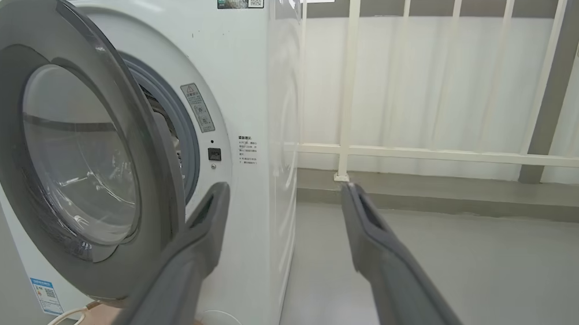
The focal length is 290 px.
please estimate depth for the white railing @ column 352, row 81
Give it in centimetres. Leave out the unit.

117.0

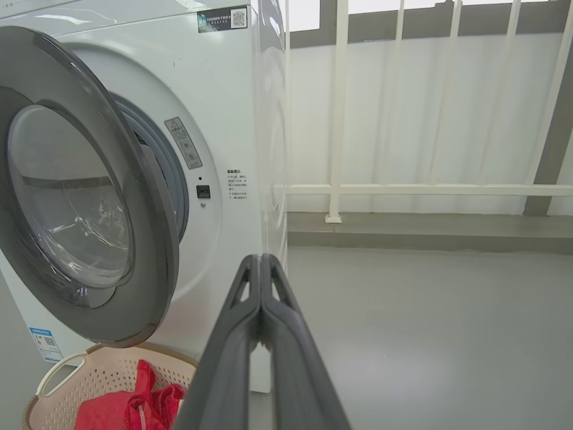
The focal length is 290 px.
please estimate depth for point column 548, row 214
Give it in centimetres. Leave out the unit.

140.0

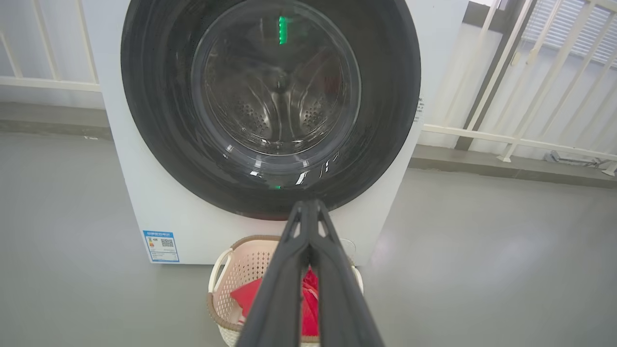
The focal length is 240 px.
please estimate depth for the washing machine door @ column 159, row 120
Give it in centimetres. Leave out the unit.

38.3

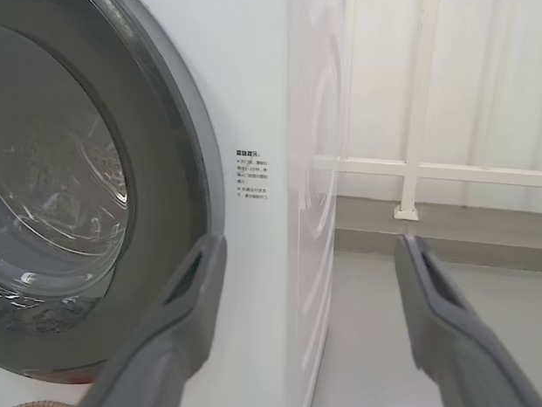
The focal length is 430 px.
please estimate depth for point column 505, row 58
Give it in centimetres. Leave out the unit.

108.7

